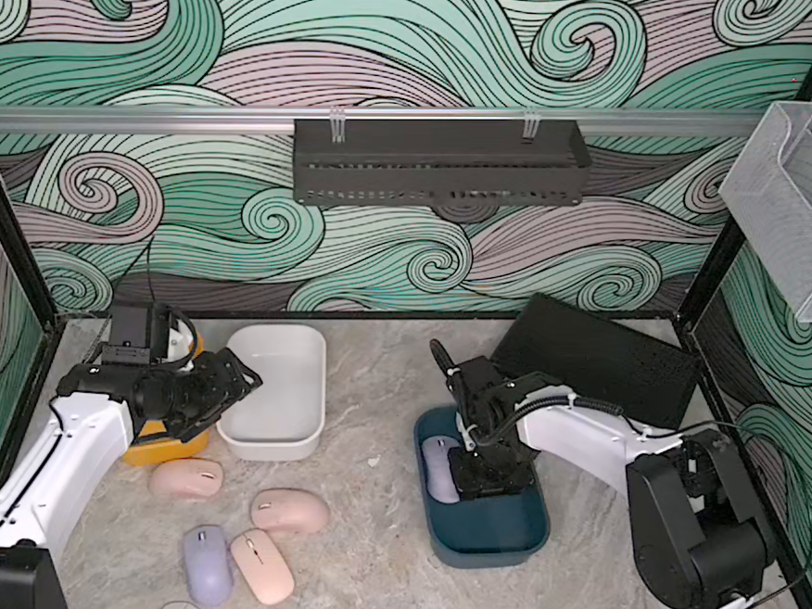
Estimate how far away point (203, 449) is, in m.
1.052
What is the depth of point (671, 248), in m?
1.179
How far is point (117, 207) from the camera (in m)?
1.112
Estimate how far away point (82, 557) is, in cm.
93.7
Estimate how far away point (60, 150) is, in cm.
103.3
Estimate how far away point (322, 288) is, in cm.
123.5
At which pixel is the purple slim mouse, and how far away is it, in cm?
(209, 565), 90.9 cm
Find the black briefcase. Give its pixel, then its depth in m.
(602, 351), 1.126 m
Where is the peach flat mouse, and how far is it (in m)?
(254, 555), 0.915 m
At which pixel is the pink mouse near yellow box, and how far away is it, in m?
(171, 477), 1.001 m
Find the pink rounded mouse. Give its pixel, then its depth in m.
(287, 512), 0.952 m
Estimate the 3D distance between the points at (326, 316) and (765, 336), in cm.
72.6
